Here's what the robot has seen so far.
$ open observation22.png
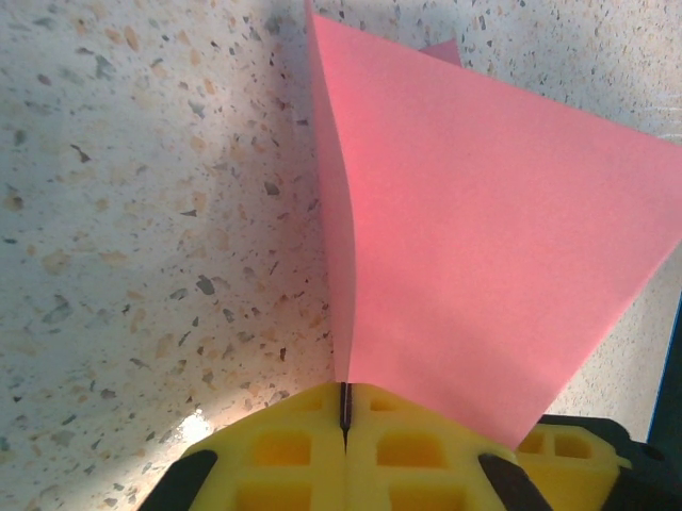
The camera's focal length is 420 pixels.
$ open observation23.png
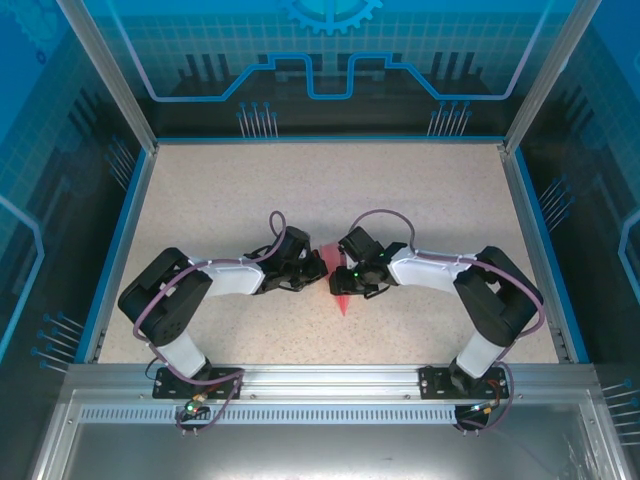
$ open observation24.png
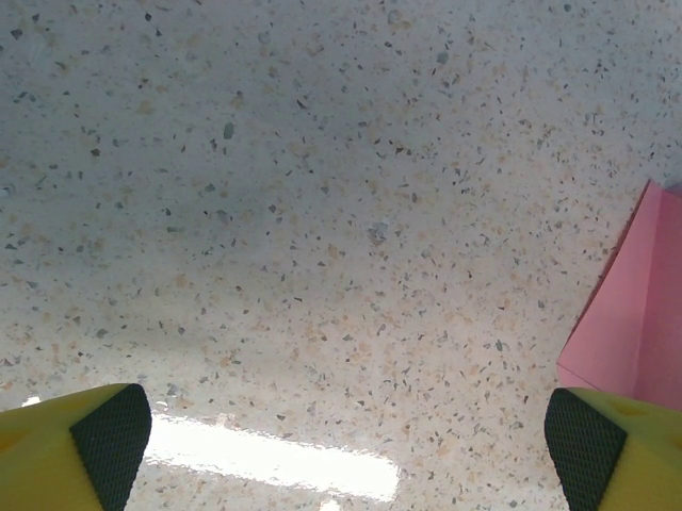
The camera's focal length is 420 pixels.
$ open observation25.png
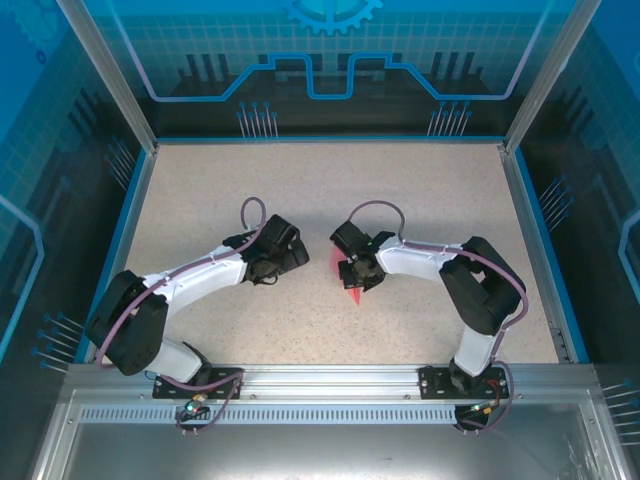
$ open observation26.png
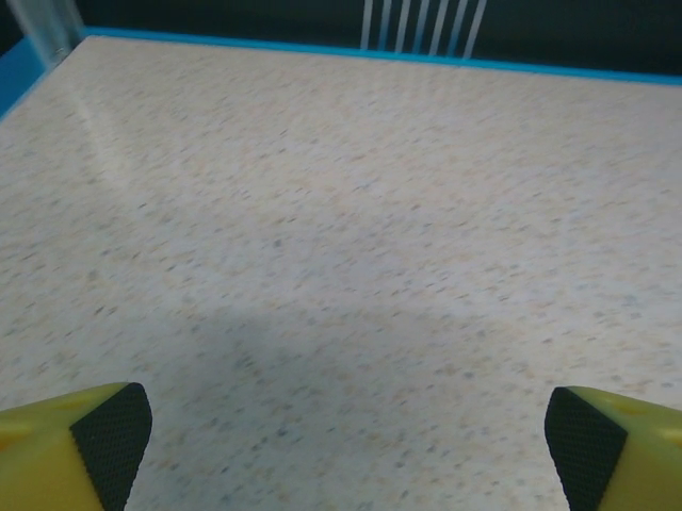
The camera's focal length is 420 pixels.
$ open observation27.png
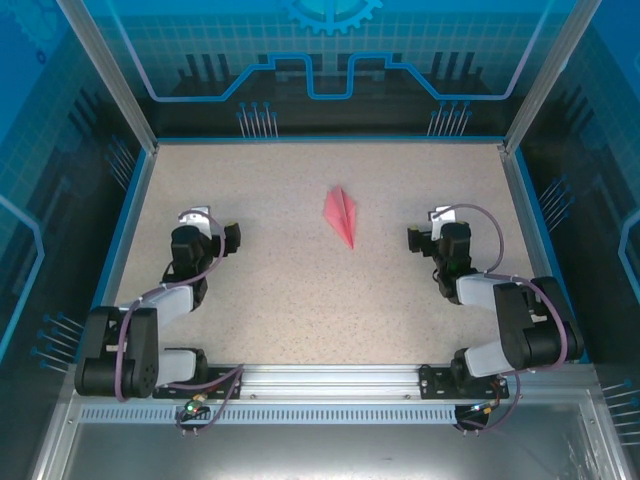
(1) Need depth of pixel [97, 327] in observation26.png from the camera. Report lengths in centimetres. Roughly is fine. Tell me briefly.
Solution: Depth: 21 centimeters.
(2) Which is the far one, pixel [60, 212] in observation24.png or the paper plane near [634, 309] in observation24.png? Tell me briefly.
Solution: the paper plane near [634, 309] in observation24.png
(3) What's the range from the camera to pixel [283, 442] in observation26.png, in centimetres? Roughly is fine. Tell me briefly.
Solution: Estimated at 18 centimeters.
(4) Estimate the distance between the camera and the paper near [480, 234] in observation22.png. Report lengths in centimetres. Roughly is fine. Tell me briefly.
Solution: 10 centimeters or so.
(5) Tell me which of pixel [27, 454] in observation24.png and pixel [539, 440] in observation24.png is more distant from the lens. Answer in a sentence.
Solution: I think pixel [539, 440] in observation24.png.
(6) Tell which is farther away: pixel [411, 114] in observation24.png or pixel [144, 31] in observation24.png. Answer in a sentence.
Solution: That would be pixel [411, 114] in observation24.png.
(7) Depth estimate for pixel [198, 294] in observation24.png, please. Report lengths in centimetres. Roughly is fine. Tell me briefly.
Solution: 14 centimeters from the camera.
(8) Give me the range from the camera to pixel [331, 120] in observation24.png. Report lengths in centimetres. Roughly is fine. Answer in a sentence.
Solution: I'd estimate 15 centimeters.
